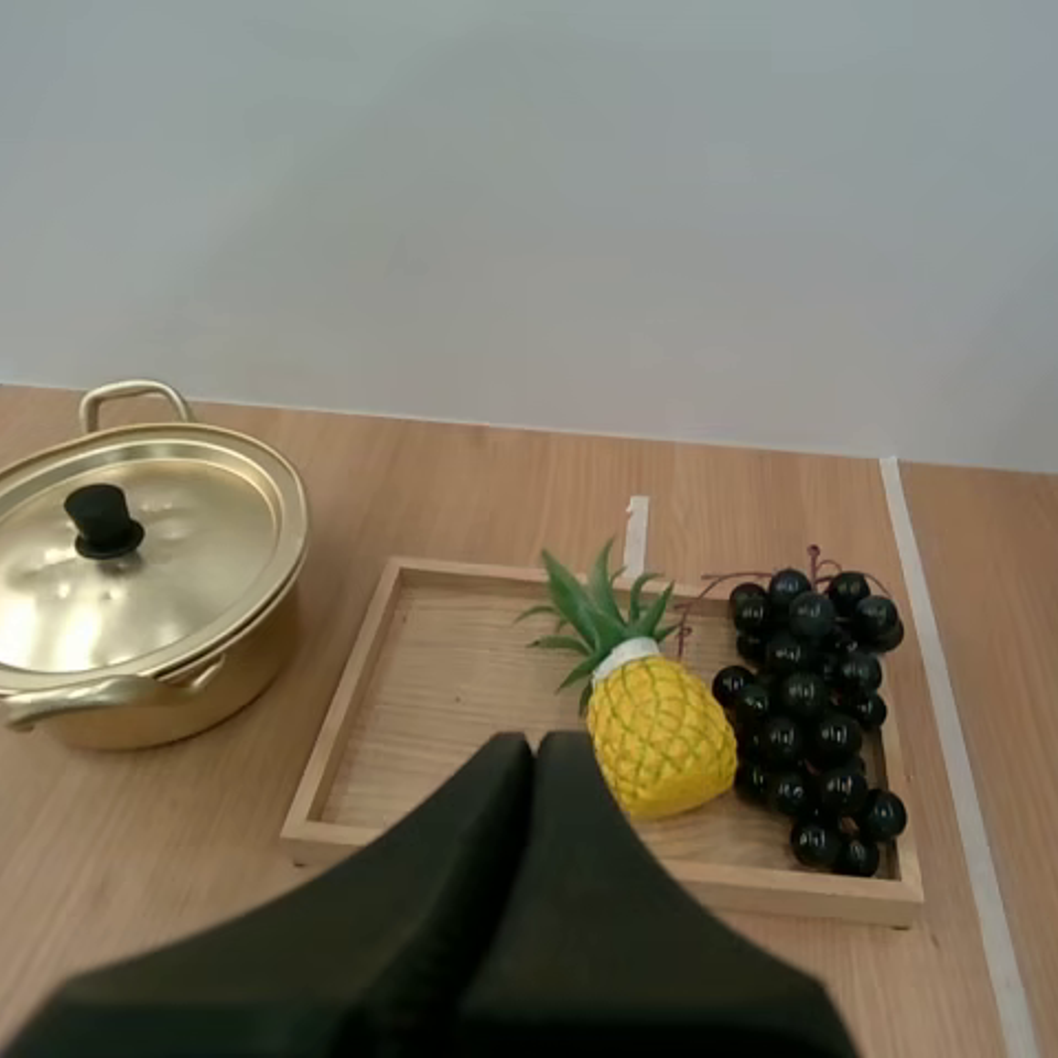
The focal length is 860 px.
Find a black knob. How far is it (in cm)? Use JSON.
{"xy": [109, 534], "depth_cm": 37.0}
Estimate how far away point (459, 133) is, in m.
0.44
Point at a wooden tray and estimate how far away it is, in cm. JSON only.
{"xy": [441, 673], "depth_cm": 42.3}
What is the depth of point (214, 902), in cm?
34.6
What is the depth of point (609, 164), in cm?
44.8
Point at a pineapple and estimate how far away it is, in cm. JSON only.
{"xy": [662, 737], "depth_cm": 34.0}
